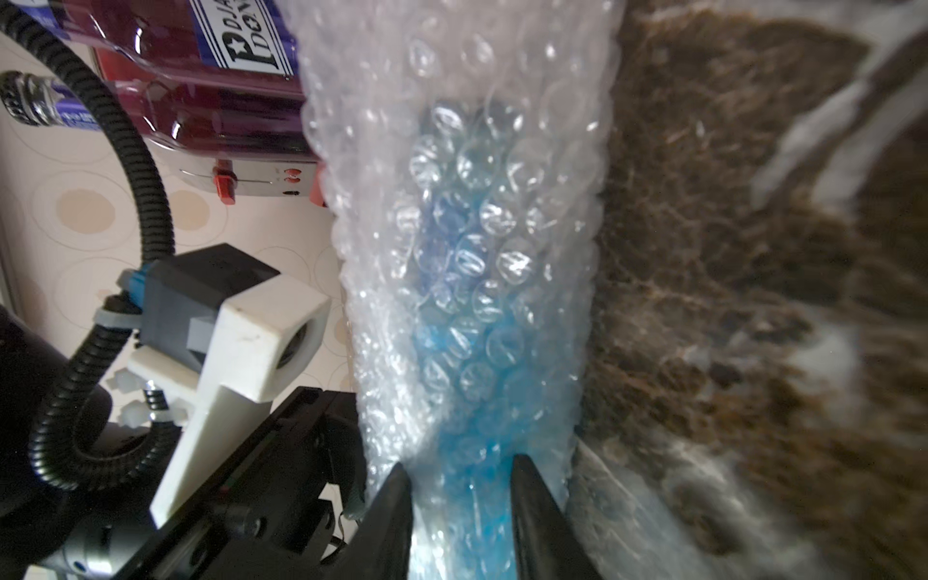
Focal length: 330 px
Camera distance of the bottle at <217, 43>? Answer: approx. 7.1 inches
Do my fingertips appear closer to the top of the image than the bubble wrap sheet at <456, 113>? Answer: no
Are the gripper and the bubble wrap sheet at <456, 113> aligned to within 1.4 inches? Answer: no
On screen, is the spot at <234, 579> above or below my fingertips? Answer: below
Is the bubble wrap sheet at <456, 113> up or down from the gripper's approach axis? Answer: up
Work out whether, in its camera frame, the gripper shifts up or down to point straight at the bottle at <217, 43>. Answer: up
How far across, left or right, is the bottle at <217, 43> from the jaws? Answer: left by 5.4 inches
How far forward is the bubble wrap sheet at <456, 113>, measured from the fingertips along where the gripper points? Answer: approx. 0.3 inches
